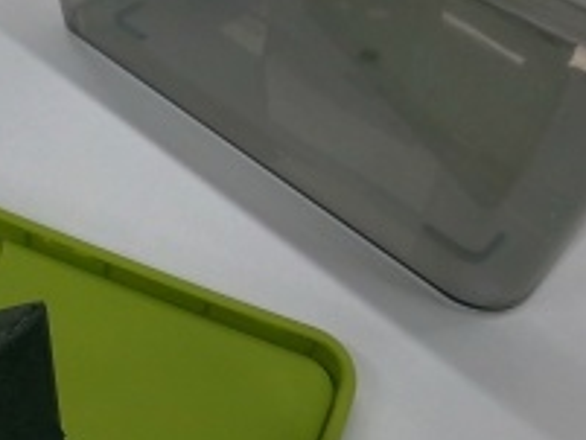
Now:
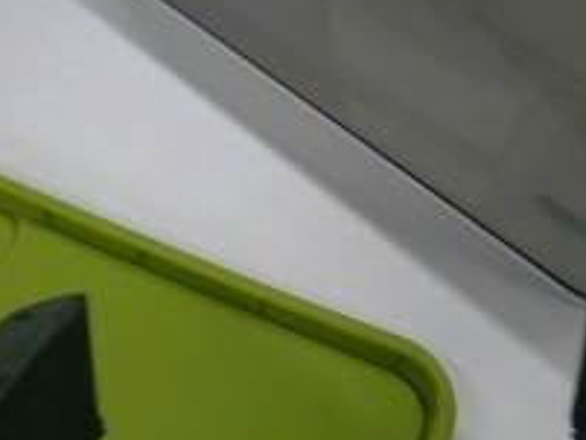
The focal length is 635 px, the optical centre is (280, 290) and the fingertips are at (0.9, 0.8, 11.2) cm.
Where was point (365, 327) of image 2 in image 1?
[289, 322]
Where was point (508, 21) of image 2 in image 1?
[403, 91]
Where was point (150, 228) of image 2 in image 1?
[114, 247]
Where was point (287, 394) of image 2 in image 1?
[225, 377]
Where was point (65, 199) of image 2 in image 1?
[43, 222]
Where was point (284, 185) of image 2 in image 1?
[224, 216]
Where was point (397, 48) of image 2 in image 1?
[319, 108]
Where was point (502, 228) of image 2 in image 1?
[397, 250]
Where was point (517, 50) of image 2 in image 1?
[410, 114]
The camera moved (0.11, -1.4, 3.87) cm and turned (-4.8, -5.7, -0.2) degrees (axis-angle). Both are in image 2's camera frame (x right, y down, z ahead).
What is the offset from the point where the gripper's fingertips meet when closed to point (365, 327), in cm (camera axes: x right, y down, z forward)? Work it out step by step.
Match in image 1: (289, 322)
Lens distortion: small
With the camera's turn undone = (289, 322) rotated by (4.8, 5.7, 0.2) degrees = (352, 269)
Parallax in y = 269 - 327 = -58 px
Pixels from centre = 269 - 290 = -21 px
Depth = (focal length * move down - pixels from centre * move ahead) / parallax = (635 * (-1.4) - (-21) * 3.87) / (-58) = (-889 - (-81.27)) / (-58) = -807.73 / (-58) = 13.9 cm
Right of the camera = (x - centre x) * depth / focal length = (365 - 280) * 13.9 / 635 = 1.9 cm
Down from the camera = (y - centre y) * depth / focal length = (327 - 290) * 13.9 / 635 = 0.8 cm
Offset = (right, down, depth) - fingertips = (1.9, 0.8, 13.9) - (0.9, 0.8, 11.2) = (1.0, 0.0, 2.7) cm
Would closing now pinch that exact spot? no
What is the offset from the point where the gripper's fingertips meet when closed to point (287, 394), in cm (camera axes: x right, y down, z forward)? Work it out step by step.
Match in image 1: (225, 377)
Lens distortion: small
With the camera's turn undone = (225, 377) rotated by (4.8, 5.7, 0.2) degrees = (288, 323)
Parallax in y = 323 - 394 = -71 px
Pixels from centre = 323 - 290 = 33 px
Depth = (focal length * move down - pixels from centre * move ahead) / parallax = (635 * (-1.4) - 33 * 3.87) / (-71) = (-889 - 127.71) / (-71) = -1016.71 / (-71) = 14.3 cm
Right of the camera = (x - centre x) * depth / focal length = (287 - 280) * 14.3 / 635 = 0.2 cm
Down from the camera = (y - centre y) * depth / focal length = (394 - 290) * 14.3 / 635 = 2.3 cm
Offset = (right, down, depth) - fingertips = (0.2, 2.3, 14.3) - (0.9, 0.8, 11.2) = (-0.7, 1.5, 3.1) cm
Would closing now pinch that exact spot? no
